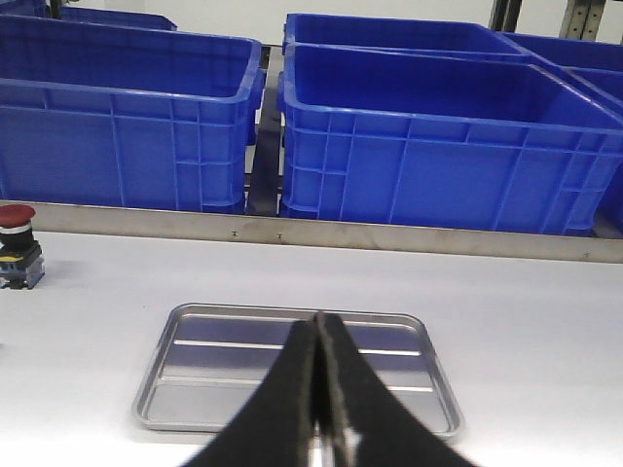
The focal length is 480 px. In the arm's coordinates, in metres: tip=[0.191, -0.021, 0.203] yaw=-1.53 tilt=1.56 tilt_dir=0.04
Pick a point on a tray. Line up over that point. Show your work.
Tray: pixel (215, 352)
Spot straight below the gripper: below the image
Error right in the image: about -0.067 m
Error up in the image: about 0.243 m
Image right, in the arm's axes = (cos(yaw), sin(yaw)) = (cos(-1.53), sin(-1.53)) = (0.041, -0.999)
Image up, in the arm's axes = (-sin(yaw), cos(yaw)) = (0.999, 0.041)
Move = error right * image right + error up * image up = -0.067 * (0.041, -0.999) + 0.243 * (0.999, 0.041) = (0.240, 0.077) m
New position = tip + move = (0.191, -0.021) + (0.240, 0.077) = (0.431, 0.056) m
Length of the move = sqrt(0.240^2 + 0.077^2) = 0.252 m
Lined up before the move (within 0.02 m)? 0.252 >= 0.02, so no
